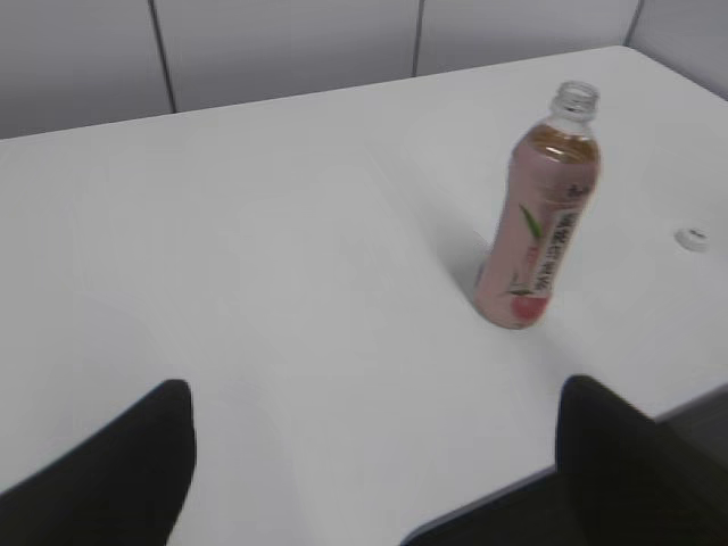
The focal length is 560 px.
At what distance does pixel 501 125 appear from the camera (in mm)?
741

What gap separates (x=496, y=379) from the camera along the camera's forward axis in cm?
44.6

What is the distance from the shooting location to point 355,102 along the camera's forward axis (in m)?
0.753

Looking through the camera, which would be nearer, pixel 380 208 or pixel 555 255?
pixel 555 255

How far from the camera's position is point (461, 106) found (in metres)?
0.769

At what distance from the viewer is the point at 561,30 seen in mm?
925

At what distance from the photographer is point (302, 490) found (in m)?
0.371

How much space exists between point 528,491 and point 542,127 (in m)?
0.249

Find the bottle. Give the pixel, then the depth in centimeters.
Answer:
(537, 228), 41.3 centimeters

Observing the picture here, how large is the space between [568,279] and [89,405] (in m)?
0.423

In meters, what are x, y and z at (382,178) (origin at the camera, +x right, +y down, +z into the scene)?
(0.022, -0.086, 0.634)

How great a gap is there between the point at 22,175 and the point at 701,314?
682 mm

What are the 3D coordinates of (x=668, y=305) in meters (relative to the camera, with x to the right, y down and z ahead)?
(0.282, 0.047, 0.522)

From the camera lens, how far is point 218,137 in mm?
667

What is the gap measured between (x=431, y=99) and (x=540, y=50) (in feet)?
0.949

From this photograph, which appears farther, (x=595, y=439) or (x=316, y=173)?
(x=316, y=173)

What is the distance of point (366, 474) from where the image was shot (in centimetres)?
38.2
